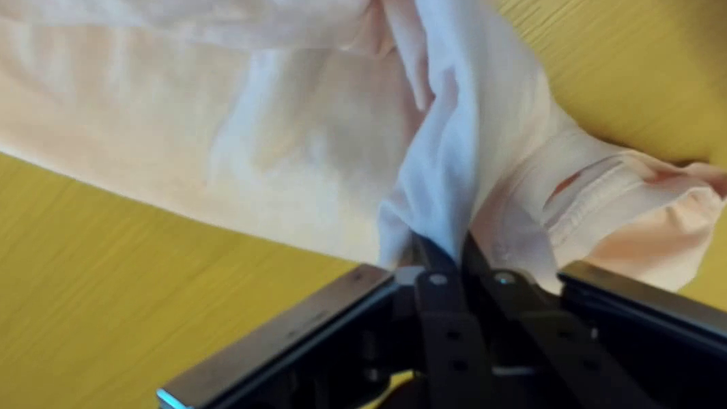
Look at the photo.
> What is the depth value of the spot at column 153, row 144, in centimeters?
25.6 centimetres
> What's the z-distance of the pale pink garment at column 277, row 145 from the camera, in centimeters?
25.2 centimetres
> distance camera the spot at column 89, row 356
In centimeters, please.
35.4 centimetres
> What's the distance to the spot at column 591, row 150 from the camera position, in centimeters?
25.1 centimetres
